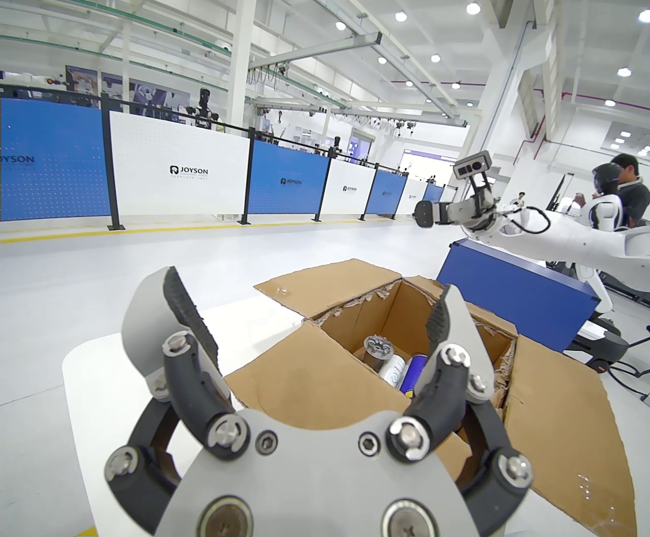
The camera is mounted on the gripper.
**Question:** For the blue cabinet @ (514, 286) and the box @ (304, 387), whose distance to the camera is larger? Answer in JSON.
**Answer:** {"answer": "blue cabinet"}

**Question:** Determine the distance from the surface at (221, 47) to the blue cabinet @ (514, 286). In feet, please. Roughly is fine. Answer in JSON.
**Answer:** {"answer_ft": 30}

**Question:** What distance separates the box @ (304, 387) from the surface at (137, 48) (feet)? Roughly is fine. Answer in JSON.
**Answer:** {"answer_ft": 34}

**Question:** Work out how far the surface at (325, 242) is from the camera's viewpoint. In feet, please. Roughly is fine. Answer in JSON.
**Answer:** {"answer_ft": 11}

**Question:** what's the gap in depth from the surface at (156, 156) to the surface at (415, 21)
In feet, please. Roughly is fine. Answer in JSON.
**Answer:** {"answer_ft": 10}

